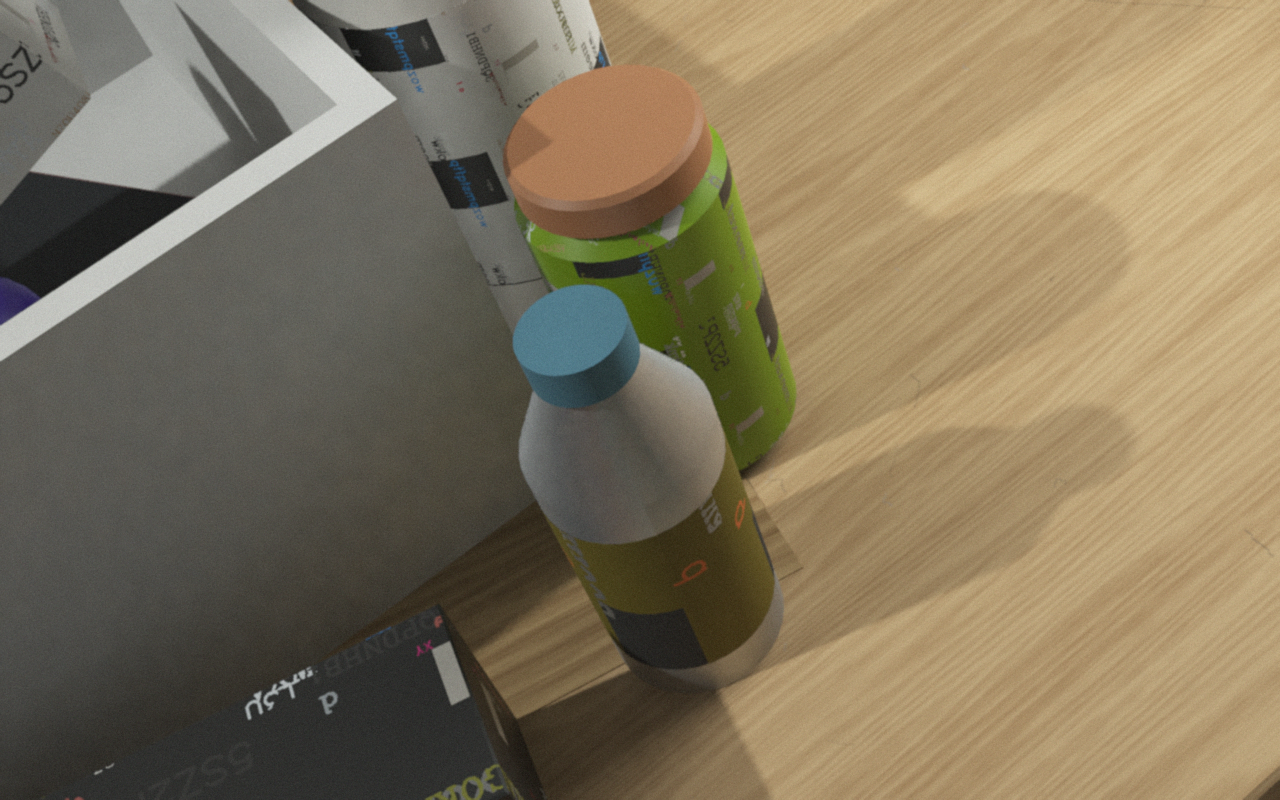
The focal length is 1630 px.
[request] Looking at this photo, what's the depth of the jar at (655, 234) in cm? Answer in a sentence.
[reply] As far as I can tell, the jar at (655, 234) is 45.8 centimetres from the camera.
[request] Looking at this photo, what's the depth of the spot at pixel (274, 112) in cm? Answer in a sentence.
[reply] As far as I can tell, the spot at pixel (274, 112) is 55.8 centimetres from the camera.
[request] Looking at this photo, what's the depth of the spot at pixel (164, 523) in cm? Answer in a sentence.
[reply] As far as I can tell, the spot at pixel (164, 523) is 47.3 centimetres from the camera.
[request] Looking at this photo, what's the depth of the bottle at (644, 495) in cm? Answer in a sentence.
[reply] As far as I can tell, the bottle at (644, 495) is 42.3 centimetres from the camera.
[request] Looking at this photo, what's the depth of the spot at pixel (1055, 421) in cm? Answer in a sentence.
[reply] As far as I can tell, the spot at pixel (1055, 421) is 52.6 centimetres from the camera.
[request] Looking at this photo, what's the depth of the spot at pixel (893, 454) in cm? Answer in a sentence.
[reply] As far as I can tell, the spot at pixel (893, 454) is 53.5 centimetres from the camera.
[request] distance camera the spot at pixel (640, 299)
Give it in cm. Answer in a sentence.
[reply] The distance from the camera to the spot at pixel (640, 299) is 47.2 centimetres.
